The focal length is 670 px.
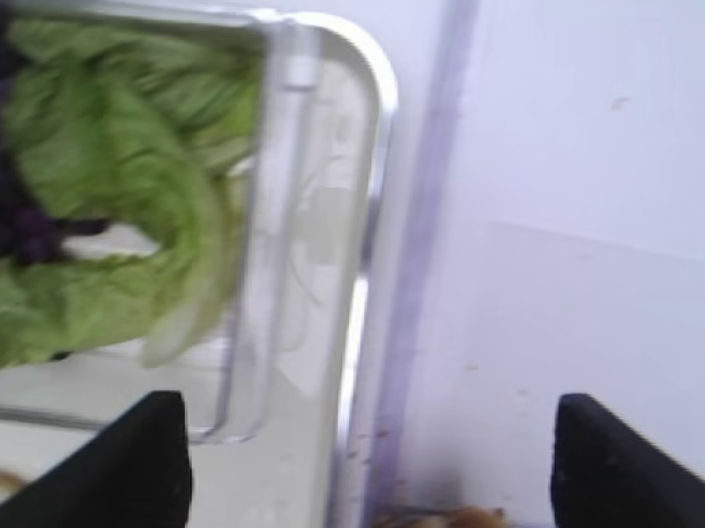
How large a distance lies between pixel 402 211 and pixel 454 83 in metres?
0.051

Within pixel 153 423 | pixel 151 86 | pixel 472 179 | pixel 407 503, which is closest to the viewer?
pixel 153 423

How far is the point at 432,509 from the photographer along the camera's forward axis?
0.281 m

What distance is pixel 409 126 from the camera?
25.1cm

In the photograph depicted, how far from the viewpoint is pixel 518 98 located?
0.246 metres

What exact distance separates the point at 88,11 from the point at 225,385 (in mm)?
146

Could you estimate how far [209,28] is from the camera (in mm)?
223

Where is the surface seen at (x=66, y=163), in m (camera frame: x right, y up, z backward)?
(-0.099, 0.035, -0.237)

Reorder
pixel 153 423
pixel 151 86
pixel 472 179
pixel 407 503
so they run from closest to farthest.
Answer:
pixel 153 423
pixel 151 86
pixel 472 179
pixel 407 503

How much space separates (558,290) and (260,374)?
0.403ft

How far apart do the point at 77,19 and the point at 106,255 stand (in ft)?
0.281

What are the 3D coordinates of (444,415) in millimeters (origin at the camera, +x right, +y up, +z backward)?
(38, -62, -273)

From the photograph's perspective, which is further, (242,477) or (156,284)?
(242,477)

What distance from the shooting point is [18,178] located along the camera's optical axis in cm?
24.3

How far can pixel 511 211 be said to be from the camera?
255mm

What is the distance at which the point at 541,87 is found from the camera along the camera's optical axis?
0.804ft

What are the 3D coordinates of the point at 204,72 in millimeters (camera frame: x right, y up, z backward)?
(-51, 66, -233)

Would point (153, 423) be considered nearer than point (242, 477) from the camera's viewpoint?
Yes

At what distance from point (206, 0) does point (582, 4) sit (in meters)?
0.135

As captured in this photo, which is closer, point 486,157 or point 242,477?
point 486,157

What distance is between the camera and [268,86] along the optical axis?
0.783 ft

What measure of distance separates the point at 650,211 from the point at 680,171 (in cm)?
1.8

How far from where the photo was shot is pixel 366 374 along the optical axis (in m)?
0.272
